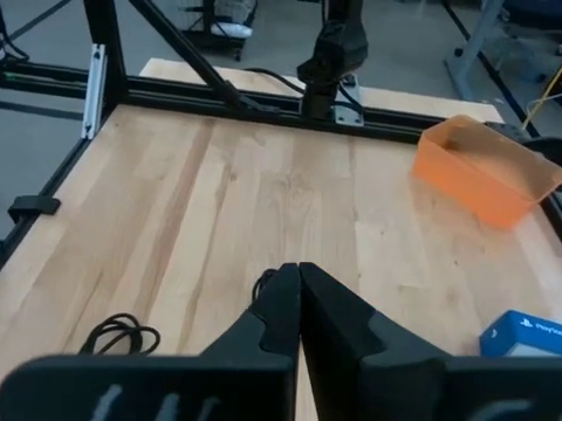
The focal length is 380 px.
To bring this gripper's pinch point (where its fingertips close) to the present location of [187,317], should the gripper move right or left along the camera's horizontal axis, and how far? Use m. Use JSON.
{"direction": "left", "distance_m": 0.106}

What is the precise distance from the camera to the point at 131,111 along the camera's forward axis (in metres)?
0.653

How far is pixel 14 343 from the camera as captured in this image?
36.1 centimetres

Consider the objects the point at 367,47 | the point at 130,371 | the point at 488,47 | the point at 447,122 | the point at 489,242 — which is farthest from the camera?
the point at 488,47

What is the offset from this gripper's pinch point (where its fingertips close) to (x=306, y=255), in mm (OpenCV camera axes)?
(27, 39, 377)

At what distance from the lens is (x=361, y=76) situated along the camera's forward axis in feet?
8.675

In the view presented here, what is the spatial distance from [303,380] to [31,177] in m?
1.689

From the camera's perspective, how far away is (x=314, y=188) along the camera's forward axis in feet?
1.882

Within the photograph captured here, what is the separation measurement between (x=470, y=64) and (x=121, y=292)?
2942 millimetres

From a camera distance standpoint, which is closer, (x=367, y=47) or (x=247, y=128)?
(x=367, y=47)

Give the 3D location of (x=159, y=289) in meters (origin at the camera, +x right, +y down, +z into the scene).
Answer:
(-0.139, 0.090, 0.425)

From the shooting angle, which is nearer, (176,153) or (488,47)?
(176,153)

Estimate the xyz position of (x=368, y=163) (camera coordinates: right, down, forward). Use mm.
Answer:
(142, -78, 633)

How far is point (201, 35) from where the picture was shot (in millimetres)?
2460

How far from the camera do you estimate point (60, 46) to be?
2444 mm

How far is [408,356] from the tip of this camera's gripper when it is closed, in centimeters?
5.4

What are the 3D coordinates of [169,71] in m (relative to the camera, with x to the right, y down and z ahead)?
(-0.224, -0.277, 0.745)

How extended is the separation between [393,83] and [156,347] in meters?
2.628

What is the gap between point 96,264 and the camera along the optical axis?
1.426ft

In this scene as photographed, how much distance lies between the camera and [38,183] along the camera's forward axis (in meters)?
1.582

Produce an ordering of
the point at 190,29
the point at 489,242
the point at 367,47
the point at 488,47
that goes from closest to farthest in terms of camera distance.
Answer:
the point at 489,242 < the point at 367,47 < the point at 190,29 < the point at 488,47

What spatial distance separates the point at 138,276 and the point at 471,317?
15.48 inches

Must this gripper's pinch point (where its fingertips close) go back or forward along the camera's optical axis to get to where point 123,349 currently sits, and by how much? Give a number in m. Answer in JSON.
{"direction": "forward", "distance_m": 0.261}

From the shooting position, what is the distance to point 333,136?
2.208ft

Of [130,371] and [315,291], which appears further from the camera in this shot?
[315,291]

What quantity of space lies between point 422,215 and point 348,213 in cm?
11.1

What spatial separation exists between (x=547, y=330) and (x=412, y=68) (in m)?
2.795
